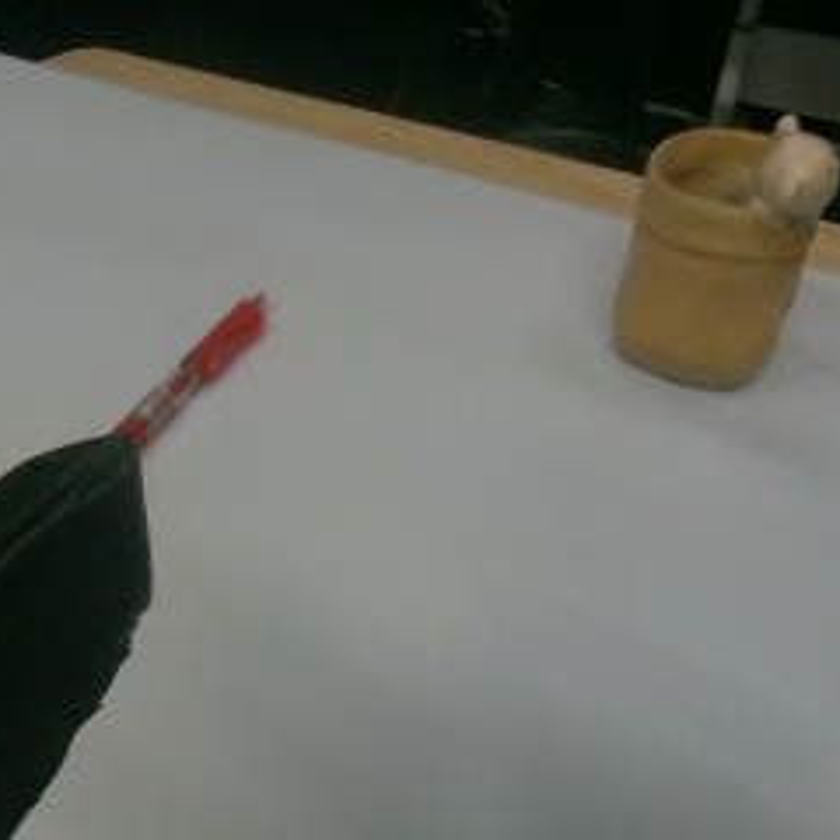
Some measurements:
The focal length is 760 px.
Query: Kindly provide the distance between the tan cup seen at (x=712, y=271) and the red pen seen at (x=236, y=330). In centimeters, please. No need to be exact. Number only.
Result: 20
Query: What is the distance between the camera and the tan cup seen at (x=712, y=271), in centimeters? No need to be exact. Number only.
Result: 28
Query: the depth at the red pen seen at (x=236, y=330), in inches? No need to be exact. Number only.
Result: 13
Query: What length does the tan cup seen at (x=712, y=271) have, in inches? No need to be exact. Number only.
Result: 4
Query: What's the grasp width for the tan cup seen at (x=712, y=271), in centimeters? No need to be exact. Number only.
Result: 6
